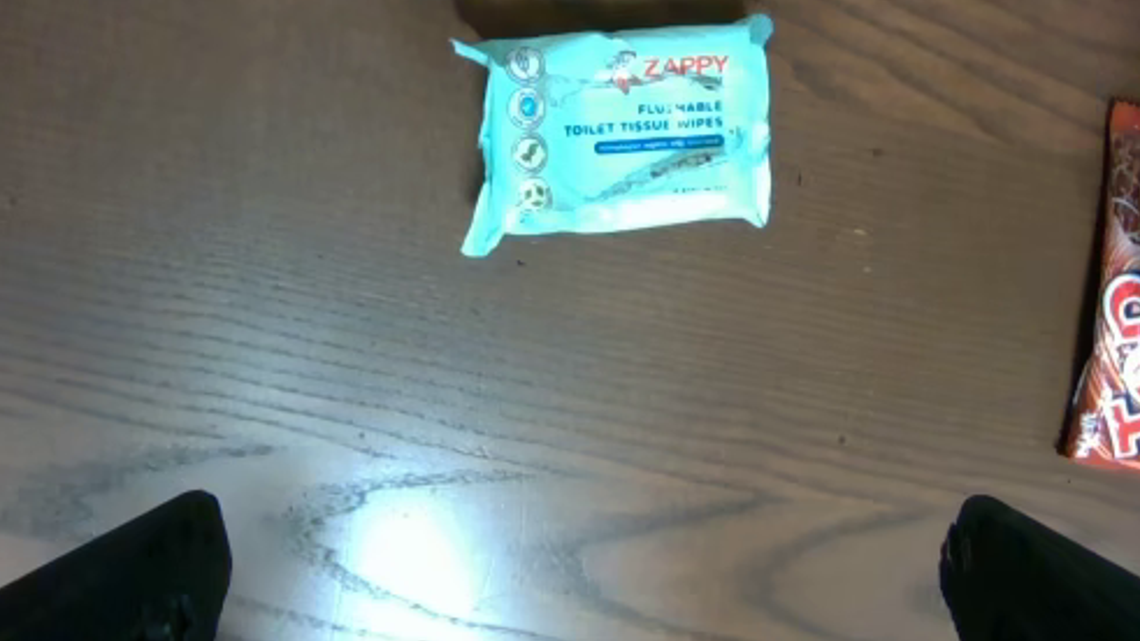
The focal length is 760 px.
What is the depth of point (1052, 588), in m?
0.074
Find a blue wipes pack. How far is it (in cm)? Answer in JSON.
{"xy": [625, 140], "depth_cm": 27.5}
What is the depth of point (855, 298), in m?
0.342
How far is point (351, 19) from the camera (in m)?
0.277
